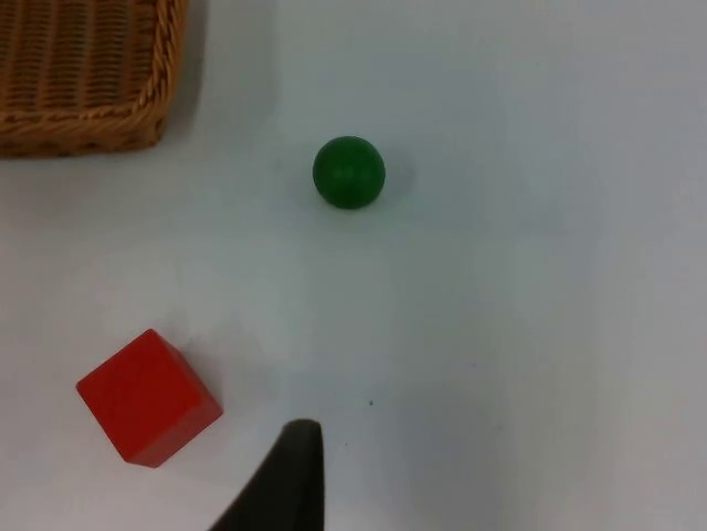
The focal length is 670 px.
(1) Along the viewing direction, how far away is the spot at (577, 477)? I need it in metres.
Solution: It's about 0.367 metres away.
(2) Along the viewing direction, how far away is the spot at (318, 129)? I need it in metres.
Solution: It's about 0.444 metres away.
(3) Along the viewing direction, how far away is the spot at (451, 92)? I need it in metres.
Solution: It's about 0.452 metres away.
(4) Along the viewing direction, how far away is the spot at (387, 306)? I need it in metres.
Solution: It's about 0.402 metres away.
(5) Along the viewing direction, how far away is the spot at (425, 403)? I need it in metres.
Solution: It's about 0.382 metres away.
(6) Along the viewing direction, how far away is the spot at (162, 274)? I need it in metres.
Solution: It's about 0.411 metres away.
